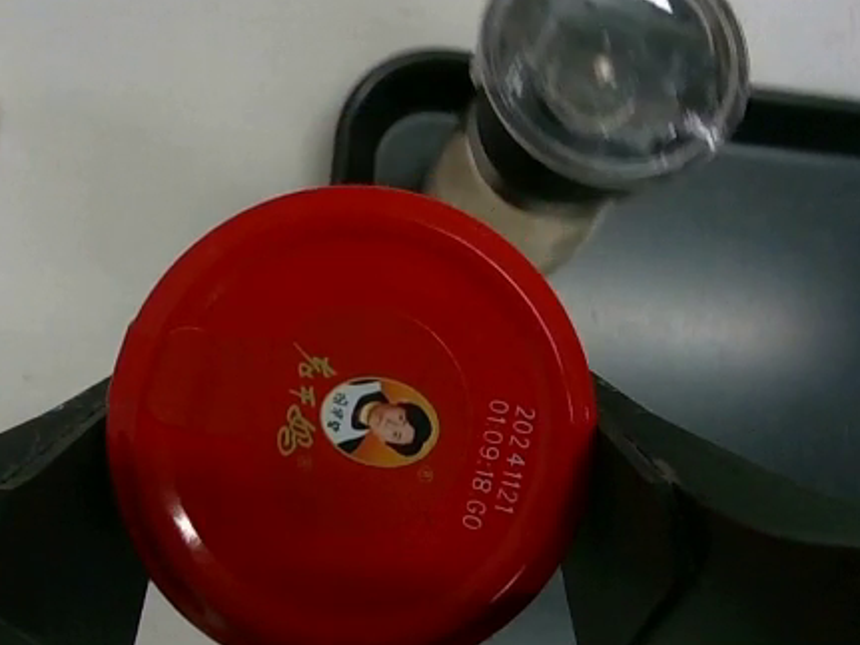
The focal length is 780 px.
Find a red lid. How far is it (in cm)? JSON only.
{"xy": [354, 414], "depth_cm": 10.5}
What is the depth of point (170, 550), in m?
0.102
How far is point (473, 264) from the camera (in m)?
0.110
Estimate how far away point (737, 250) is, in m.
0.308
